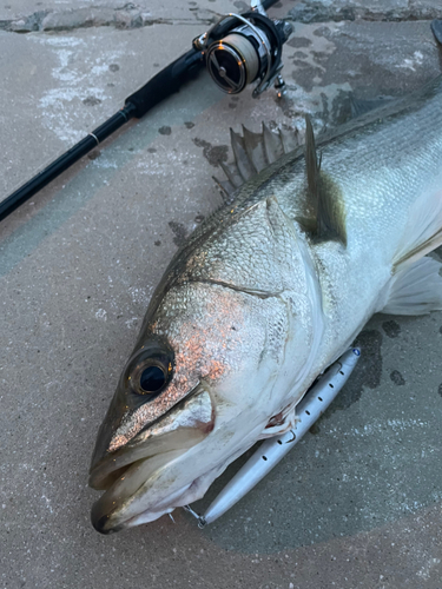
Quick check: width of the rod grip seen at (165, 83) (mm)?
Maybe 22 mm.
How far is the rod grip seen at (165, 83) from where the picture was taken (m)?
About 0.449 m.
